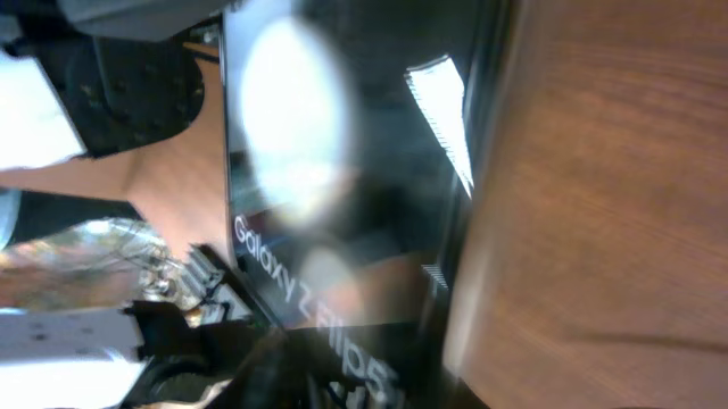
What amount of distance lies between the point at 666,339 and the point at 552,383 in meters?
0.076

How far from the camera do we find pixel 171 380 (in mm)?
312

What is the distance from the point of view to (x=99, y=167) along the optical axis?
74.6cm

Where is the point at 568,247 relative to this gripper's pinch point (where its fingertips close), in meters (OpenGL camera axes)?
(0.147, 0.004, -0.165)

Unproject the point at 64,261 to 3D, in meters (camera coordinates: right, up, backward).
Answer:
(-1.752, -0.347, -2.159)

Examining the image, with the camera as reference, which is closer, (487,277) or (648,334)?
(648,334)

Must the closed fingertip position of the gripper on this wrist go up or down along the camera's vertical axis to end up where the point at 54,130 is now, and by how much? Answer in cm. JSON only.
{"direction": "up", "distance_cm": 6.8}

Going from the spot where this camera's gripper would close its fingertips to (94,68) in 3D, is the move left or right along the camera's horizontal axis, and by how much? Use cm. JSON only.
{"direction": "left", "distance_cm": 11.8}

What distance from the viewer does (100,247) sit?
7.382ft

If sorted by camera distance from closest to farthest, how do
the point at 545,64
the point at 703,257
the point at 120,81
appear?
1. the point at 120,81
2. the point at 703,257
3. the point at 545,64

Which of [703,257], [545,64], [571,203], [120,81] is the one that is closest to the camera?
[120,81]

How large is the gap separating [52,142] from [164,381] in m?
0.228

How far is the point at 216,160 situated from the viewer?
566mm

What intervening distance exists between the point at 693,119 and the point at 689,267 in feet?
0.297

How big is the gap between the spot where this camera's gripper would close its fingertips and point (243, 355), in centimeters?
33.5

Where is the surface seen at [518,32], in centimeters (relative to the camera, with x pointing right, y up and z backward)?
(12.8, 13.9, -29.8)

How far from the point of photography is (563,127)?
10.64 inches

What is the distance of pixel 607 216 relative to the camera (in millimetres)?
248

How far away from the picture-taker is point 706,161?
219 mm

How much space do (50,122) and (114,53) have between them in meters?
0.042

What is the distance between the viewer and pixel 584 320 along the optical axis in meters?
0.250

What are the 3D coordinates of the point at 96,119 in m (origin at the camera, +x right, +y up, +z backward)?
(-0.124, 0.039, -0.172)

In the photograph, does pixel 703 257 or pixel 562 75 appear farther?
pixel 562 75

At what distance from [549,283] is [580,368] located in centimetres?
5.8

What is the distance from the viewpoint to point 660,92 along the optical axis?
23.7cm

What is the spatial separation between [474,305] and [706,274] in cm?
14.4

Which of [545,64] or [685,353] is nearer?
[685,353]
